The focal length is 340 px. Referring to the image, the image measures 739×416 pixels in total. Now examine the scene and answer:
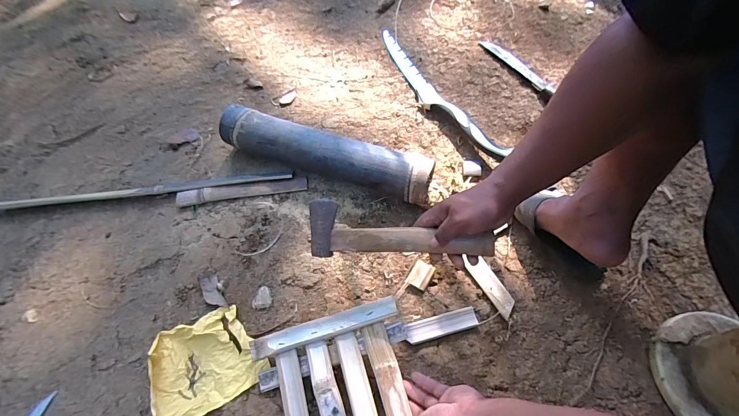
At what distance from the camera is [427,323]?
0.574 metres

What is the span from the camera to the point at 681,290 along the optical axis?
57.9 centimetres

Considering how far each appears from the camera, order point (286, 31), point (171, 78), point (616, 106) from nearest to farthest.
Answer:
point (616, 106) < point (171, 78) < point (286, 31)

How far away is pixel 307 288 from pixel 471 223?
0.338 metres

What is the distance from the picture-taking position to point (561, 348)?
1.806 feet

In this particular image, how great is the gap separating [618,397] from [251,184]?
0.748 metres

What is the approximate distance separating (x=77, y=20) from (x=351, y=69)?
101.8 centimetres

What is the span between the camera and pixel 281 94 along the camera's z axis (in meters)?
0.913

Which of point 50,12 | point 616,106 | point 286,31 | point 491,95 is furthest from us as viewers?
point 50,12

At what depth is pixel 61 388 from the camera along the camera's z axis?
54.3 cm

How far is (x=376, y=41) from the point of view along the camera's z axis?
1019 millimetres

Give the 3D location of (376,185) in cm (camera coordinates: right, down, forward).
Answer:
(1.5, -4.4, 66.6)

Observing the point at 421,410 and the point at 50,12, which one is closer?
the point at 421,410

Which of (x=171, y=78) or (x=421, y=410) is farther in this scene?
(x=171, y=78)

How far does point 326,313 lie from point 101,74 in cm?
100.0

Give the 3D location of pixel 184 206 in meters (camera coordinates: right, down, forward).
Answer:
(-0.393, -0.004, 0.716)

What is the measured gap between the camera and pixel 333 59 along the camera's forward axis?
984 mm

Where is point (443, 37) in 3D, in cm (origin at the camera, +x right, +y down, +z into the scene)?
(22.2, -51.3, 101.4)

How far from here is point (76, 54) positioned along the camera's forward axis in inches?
41.33

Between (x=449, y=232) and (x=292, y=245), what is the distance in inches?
13.49

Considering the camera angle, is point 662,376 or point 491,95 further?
point 491,95

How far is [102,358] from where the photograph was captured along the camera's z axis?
0.565m

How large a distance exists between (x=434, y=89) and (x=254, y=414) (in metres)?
0.800
